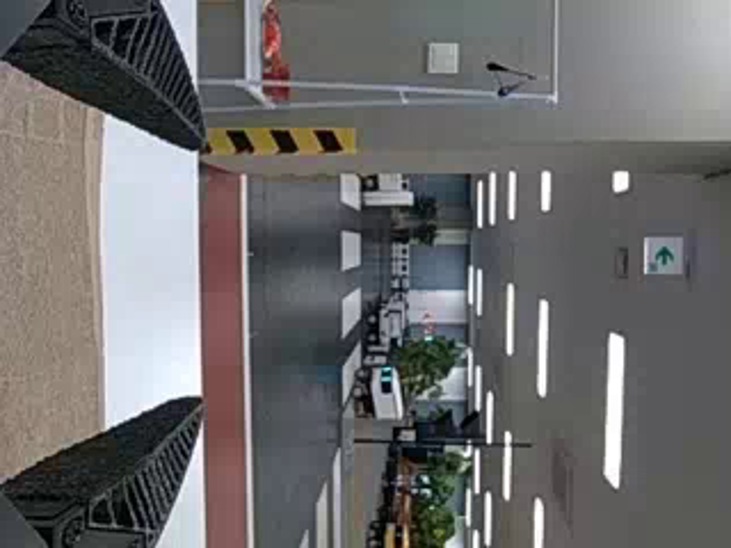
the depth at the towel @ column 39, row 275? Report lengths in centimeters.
36.0 cm.
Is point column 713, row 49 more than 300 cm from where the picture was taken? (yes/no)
No.
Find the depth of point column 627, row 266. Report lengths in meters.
3.741 m.
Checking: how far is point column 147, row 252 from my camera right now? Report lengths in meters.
0.529 m.
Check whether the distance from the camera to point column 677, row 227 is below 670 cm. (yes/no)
Yes.
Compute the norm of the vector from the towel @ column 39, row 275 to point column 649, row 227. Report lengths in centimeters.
374.3 cm.
